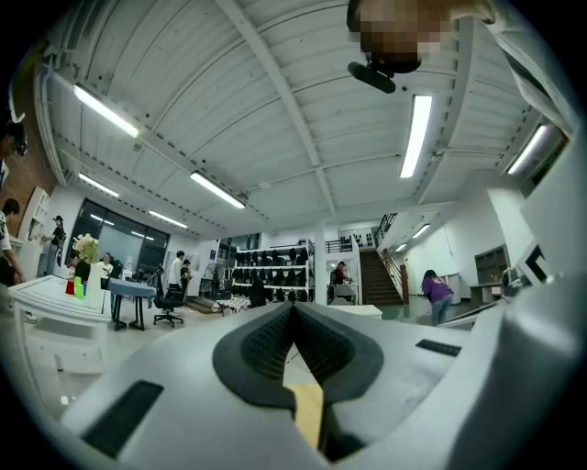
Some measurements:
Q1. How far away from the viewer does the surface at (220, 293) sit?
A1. Approximately 4.69 m.

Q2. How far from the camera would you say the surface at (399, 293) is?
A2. Approximately 3.68 m.

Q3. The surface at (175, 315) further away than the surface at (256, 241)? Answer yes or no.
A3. No.

